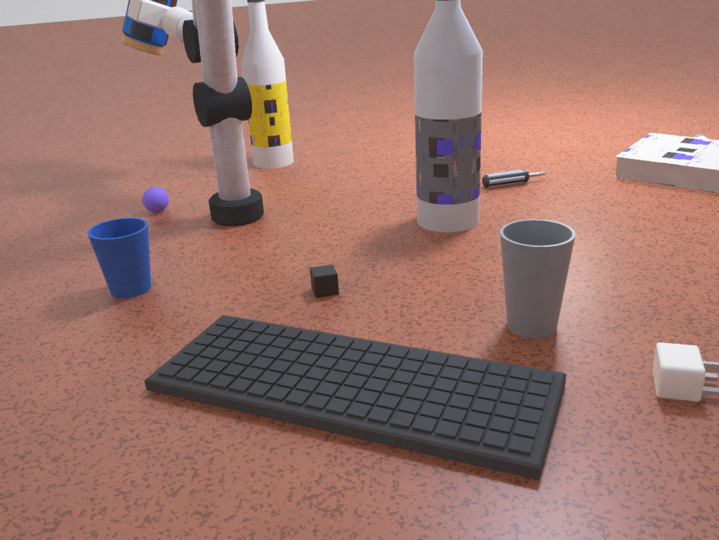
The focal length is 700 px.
the spot at pixel column 145, row 157 depth estimate ... 140.4 centimetres
depth excess of the ball near column 155, row 199 over the cube near column 324, row 280 ... 28.0 centimetres
the bottle near column 266, row 93 camera range ... 122.8 centimetres
the cup near column 123, row 255 depth ... 79.8 centimetres
estimated 3D distance, the cube near column 324, row 280 to the cup near column 123, row 255 ... 23.2 centimetres
